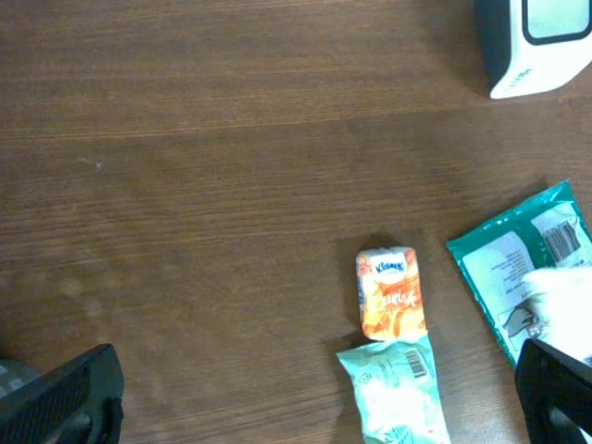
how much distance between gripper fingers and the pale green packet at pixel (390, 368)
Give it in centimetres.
The pale green packet at pixel (390, 368) is 26.3 cm away.
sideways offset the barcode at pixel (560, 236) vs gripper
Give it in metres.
Close to 0.231 m right.
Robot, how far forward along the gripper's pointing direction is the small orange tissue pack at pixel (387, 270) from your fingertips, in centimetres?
Approximately 22.3 cm.
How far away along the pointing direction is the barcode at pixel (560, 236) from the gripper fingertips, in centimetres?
Roughly 27.0 cm ahead of the tips.
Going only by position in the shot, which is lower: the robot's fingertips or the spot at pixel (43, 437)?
The spot at pixel (43, 437) is lower in the shot.
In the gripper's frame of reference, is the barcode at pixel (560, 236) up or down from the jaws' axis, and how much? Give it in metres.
The gripper's vertical error to the barcode at pixel (560, 236), expressed in its own frame, is 0.109 m down.
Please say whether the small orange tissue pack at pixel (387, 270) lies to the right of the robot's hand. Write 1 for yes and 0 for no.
1
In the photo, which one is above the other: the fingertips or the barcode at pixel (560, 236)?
The barcode at pixel (560, 236) appears above the fingertips in the photo.
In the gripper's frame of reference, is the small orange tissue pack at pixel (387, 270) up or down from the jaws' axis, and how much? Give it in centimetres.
The gripper's vertical error to the small orange tissue pack at pixel (387, 270), expressed in its own frame, is 11.8 cm down.
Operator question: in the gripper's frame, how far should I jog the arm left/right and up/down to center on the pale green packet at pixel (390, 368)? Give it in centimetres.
To line the gripper up with the pale green packet at pixel (390, 368) in its own frame, it should move 5.8 cm right and 18.5 cm down.
